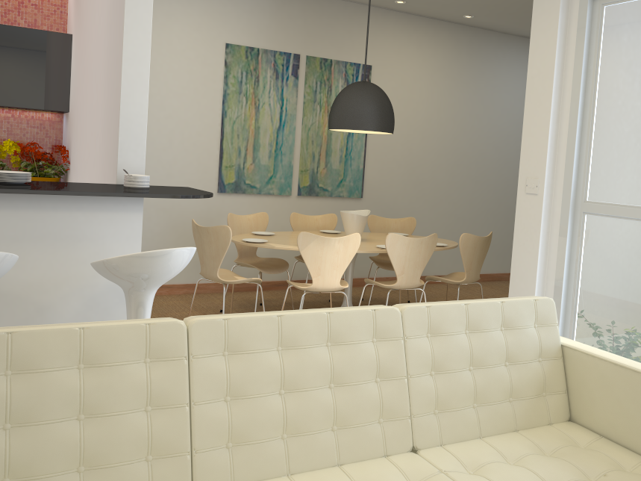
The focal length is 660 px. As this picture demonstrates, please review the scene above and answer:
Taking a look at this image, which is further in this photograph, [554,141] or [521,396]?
[554,141]

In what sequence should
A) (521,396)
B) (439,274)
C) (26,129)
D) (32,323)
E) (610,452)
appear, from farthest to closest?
(439,274) > (26,129) > (32,323) > (521,396) > (610,452)

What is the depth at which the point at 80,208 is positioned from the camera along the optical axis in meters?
3.17

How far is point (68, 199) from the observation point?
3140 millimetres

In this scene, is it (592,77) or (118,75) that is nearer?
(118,75)

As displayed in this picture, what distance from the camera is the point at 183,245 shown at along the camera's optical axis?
665 cm

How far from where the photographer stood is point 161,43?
626 cm

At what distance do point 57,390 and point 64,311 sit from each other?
1474mm

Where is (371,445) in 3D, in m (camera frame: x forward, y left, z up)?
(2.25, -0.17, -0.68)

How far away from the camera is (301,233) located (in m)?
4.85

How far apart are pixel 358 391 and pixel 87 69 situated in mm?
3618

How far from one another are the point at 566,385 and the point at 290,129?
4.82m

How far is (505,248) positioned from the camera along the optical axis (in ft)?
28.5

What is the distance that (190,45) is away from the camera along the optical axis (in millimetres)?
6392

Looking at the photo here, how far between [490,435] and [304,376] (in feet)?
2.65

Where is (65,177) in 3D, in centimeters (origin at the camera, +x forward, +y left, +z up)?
(579, 222, 55)

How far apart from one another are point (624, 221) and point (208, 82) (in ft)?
13.5

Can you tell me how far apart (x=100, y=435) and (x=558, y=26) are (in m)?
3.95

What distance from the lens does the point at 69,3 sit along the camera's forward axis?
19.0ft

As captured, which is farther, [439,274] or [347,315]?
[439,274]

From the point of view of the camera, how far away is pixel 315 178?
23.7 ft

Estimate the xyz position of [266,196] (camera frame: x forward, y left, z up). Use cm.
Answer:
(699, 57, 47)

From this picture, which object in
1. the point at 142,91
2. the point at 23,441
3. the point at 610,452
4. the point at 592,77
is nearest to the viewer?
the point at 23,441
